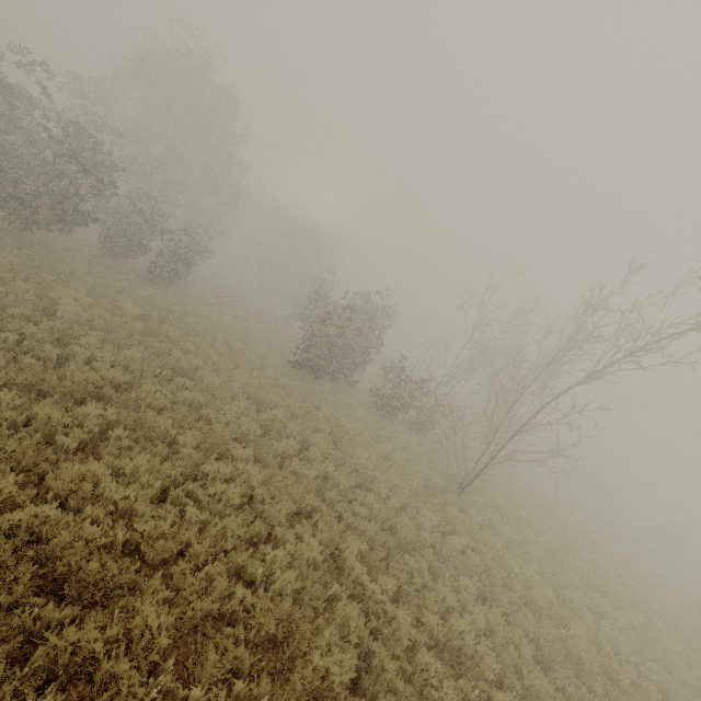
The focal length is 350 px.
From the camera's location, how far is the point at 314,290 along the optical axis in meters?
25.7

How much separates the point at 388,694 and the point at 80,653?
4.02 m

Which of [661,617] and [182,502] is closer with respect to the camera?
[182,502]

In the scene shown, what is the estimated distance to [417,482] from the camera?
14.1m

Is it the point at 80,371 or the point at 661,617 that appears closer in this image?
the point at 80,371

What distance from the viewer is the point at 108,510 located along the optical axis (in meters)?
5.54

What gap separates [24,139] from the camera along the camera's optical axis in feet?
51.6

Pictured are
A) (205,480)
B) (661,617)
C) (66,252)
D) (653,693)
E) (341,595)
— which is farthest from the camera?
(66,252)

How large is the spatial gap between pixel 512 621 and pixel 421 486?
4701mm

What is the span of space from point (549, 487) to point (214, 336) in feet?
94.7

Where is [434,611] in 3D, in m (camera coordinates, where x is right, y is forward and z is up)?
(1.70, 7.13, -5.31)

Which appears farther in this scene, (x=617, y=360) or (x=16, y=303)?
(x=617, y=360)

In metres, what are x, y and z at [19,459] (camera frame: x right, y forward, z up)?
(-5.24, 5.54, -1.72)

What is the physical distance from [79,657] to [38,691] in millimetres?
383

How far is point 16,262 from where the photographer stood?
489 inches

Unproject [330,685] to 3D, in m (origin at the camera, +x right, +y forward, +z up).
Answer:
(-0.27, 4.64, -4.43)

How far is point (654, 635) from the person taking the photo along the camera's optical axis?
474 inches

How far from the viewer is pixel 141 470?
632 centimetres

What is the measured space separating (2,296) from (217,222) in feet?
98.8

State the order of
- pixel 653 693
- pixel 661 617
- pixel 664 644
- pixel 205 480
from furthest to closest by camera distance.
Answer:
pixel 661 617, pixel 664 644, pixel 653 693, pixel 205 480

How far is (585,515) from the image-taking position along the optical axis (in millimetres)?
26141

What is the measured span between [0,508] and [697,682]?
17.1m

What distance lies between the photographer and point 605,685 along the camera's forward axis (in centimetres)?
836
